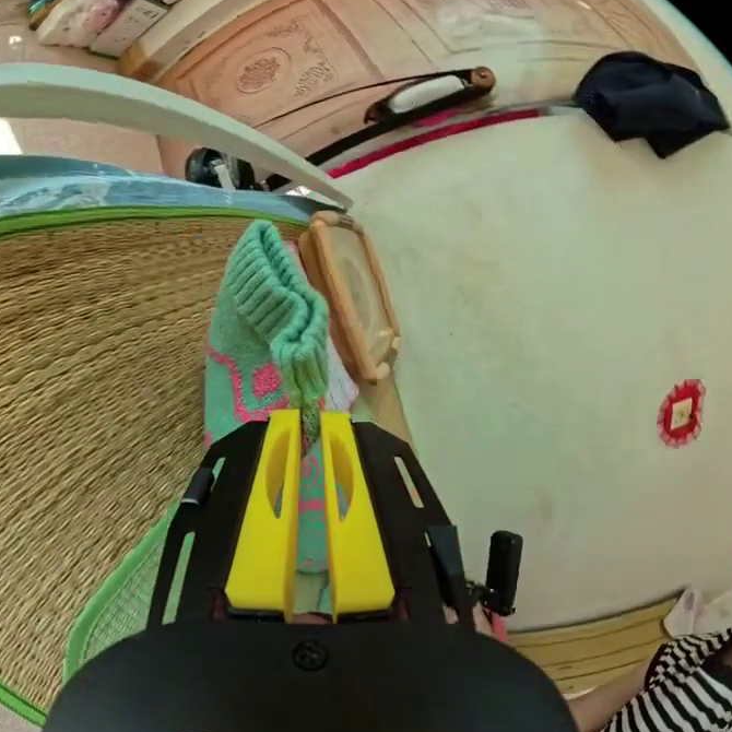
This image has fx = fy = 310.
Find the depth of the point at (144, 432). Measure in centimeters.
~24.1 cm.
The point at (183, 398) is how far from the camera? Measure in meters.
~0.278 m.
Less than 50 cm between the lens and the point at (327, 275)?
No.
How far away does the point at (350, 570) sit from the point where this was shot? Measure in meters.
~0.061 m.
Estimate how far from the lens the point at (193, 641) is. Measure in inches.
~1.4 in.
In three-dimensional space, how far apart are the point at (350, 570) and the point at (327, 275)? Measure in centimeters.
~63.1 cm.
